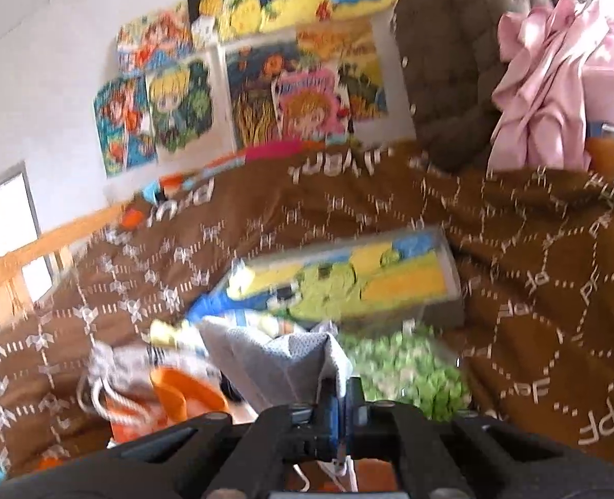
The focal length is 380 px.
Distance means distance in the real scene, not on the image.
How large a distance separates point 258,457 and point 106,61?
1643mm

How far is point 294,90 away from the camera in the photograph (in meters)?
1.227

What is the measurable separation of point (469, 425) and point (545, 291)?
0.336 m

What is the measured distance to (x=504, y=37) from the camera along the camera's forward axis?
0.571 m

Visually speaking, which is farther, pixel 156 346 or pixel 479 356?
pixel 156 346

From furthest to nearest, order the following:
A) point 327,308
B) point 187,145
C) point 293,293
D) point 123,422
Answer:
point 187,145 → point 293,293 → point 327,308 → point 123,422

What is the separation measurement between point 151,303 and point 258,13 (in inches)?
43.04

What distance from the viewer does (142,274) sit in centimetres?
69.4

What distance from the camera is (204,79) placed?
1.248m

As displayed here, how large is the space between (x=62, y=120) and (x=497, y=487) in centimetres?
178.4

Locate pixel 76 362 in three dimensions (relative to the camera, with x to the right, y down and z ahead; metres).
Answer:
(-0.313, 0.139, 0.428)

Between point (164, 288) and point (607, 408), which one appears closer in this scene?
point (607, 408)

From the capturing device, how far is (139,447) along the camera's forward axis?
0.223 feet

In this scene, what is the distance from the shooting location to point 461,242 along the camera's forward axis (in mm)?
517

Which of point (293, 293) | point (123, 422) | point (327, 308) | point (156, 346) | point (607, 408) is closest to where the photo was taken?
point (607, 408)

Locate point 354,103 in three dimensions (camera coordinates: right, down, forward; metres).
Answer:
(0.153, -0.501, 1.224)

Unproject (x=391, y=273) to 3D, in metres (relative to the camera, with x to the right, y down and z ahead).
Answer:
(0.123, 0.034, 0.549)

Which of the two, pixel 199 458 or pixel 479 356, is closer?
pixel 199 458

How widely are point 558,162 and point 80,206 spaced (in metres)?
1.641

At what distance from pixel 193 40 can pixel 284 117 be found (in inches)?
18.69

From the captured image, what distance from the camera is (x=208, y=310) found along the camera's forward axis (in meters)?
0.545

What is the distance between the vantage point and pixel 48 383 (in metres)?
0.362

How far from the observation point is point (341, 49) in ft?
3.873
